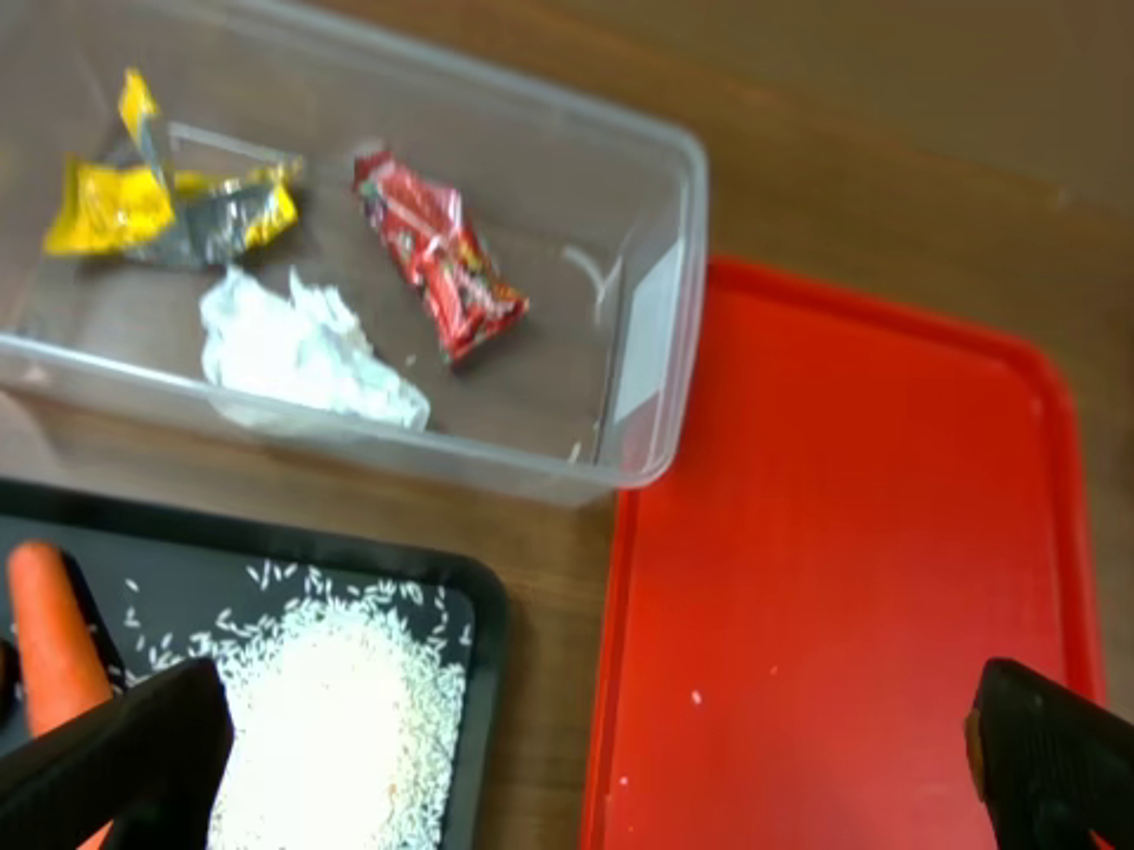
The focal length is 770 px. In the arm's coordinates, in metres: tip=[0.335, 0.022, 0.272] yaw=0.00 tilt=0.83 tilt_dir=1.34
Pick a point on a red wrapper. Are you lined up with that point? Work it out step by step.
Red wrapper: at (412, 208)
Going straight down, the gripper lands at: (446, 700)
Offset right in the picture ≈ -0.039 m
Offset up in the picture ≈ 0.237 m
Picture right, in the arm's axes = (cos(yaw), sin(yaw)) = (cos(0.00), sin(0.00)) = (1.000, 0.000)
Picture up, in the arm's axes = (-sin(yaw), cos(yaw)) = (0.000, 1.000)
Move = offset right × picture right + offset up × picture up = -0.039 × (1.000, 0.000) + 0.237 × (0.000, 1.000) = (-0.039, 0.237) m
New position = tip + move = (0.335, 0.022) + (-0.039, 0.237) = (0.296, 0.259) m
Distance to move = √((-0.039)² + 0.237²) = 0.240 m
Lined up (within 0.02 m)? 0.240 ≥ 0.02, so no
